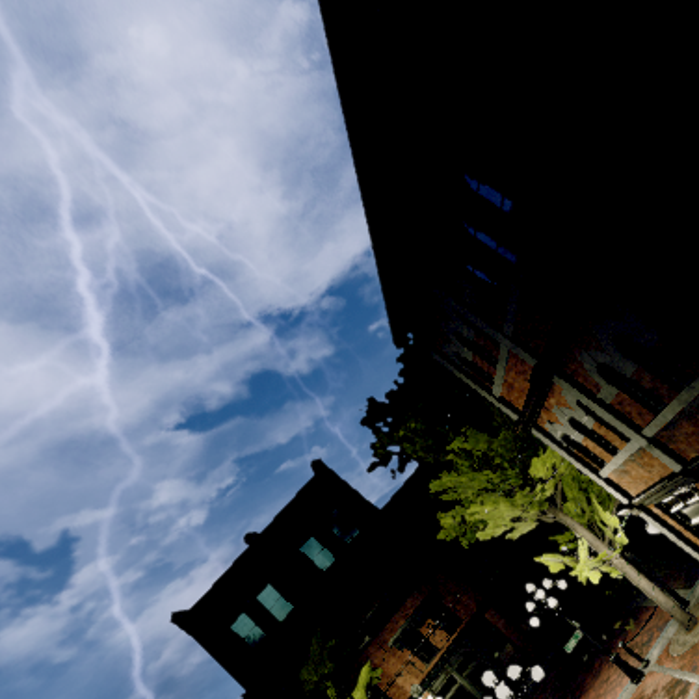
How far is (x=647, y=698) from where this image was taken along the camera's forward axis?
12442mm

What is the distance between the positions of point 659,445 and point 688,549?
12.1 ft

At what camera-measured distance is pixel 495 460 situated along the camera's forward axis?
1462 centimetres

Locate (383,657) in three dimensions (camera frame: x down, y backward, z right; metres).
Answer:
(15.24, -27.98, 1.66)

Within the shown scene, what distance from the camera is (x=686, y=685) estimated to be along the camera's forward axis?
11125 mm

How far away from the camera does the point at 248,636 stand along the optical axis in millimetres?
29881

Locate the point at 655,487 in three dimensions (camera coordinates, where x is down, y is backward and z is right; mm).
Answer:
(2466, -9623, 5391)

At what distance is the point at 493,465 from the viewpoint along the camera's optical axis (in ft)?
46.7

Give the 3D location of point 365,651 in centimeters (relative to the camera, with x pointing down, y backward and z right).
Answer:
(1501, -2823, 76)

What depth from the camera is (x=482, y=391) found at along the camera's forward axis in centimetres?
1275

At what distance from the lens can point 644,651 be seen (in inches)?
599

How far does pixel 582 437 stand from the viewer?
10.9 m

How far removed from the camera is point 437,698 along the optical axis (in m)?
24.7

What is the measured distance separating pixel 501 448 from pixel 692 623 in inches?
252
